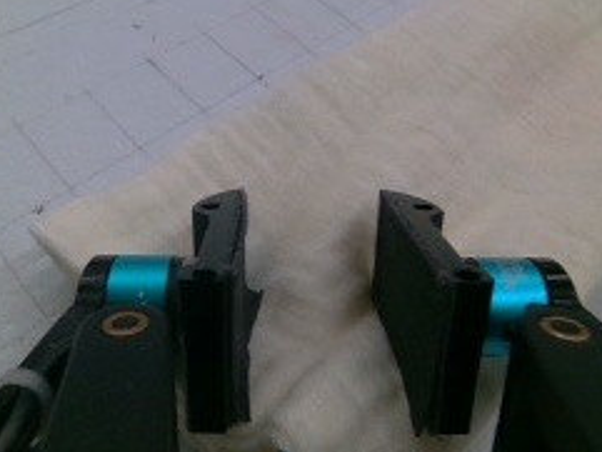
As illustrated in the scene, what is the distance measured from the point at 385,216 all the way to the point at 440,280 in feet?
0.081

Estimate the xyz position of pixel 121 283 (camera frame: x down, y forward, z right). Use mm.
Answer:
(8, 78, -26)

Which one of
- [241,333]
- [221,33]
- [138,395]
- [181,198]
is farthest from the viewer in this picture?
[221,33]

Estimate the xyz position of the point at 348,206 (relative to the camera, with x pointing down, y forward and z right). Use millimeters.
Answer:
(-4, 113, 9)

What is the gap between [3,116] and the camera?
13.0 centimetres

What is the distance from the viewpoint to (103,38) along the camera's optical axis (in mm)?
150

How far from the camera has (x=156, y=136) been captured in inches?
5.29

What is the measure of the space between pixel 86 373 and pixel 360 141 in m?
0.087

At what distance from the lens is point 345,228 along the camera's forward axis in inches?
4.26

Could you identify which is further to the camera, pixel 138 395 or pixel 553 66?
pixel 553 66

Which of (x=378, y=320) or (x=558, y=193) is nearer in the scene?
(x=378, y=320)

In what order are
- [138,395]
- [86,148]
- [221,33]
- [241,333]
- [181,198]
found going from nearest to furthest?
[138,395]
[241,333]
[181,198]
[86,148]
[221,33]

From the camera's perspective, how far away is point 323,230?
0.107 m

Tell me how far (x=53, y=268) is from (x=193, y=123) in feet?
0.172

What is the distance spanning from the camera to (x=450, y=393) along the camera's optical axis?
77mm

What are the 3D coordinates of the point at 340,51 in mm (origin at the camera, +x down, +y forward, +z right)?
(-50, 154, 11)

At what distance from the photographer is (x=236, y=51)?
15.5cm

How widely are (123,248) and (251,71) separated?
75 mm

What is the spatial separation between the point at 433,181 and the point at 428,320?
0.052m

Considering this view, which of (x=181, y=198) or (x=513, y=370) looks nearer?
(x=513, y=370)

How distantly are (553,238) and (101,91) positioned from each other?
0.114m

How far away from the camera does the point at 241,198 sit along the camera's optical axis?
95 mm

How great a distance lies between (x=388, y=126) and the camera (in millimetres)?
134
